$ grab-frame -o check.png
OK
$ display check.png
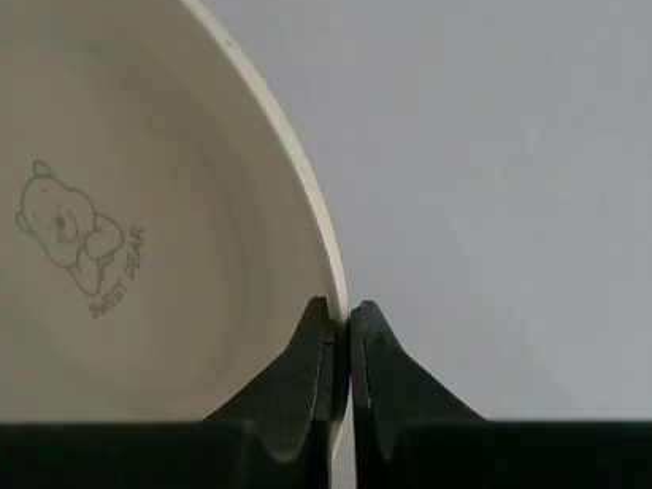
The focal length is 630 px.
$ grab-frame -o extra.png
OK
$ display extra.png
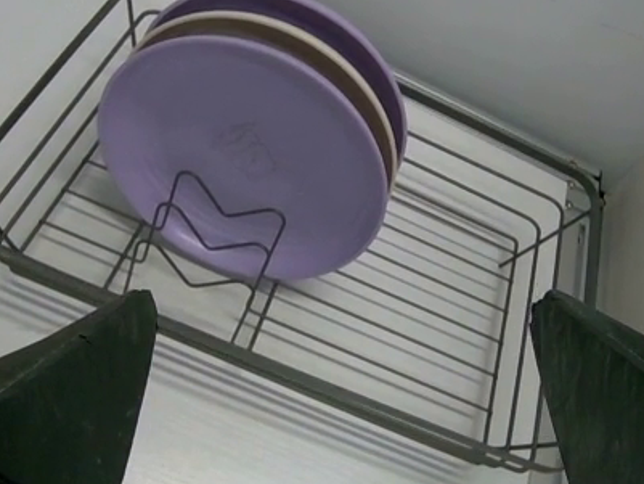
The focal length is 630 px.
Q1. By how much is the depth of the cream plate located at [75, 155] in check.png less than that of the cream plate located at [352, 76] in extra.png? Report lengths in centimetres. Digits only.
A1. 19.4

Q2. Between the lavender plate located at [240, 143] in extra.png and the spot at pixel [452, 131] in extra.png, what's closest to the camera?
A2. lavender plate located at [240, 143] in extra.png

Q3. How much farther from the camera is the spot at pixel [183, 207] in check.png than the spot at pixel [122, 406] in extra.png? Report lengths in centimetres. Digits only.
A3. 3.3

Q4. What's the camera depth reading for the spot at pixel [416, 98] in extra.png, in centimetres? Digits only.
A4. 65.5

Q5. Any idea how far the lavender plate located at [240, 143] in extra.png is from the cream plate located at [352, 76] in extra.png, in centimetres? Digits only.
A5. 9.0

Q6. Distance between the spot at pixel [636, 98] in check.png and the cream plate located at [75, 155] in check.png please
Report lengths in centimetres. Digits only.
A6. 43.5

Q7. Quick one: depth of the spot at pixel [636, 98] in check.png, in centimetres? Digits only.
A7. 46.5

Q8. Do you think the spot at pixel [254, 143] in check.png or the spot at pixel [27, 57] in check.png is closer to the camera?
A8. spot at pixel [254, 143] in check.png

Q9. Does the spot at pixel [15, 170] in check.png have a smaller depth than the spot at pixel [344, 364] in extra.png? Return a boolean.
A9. true

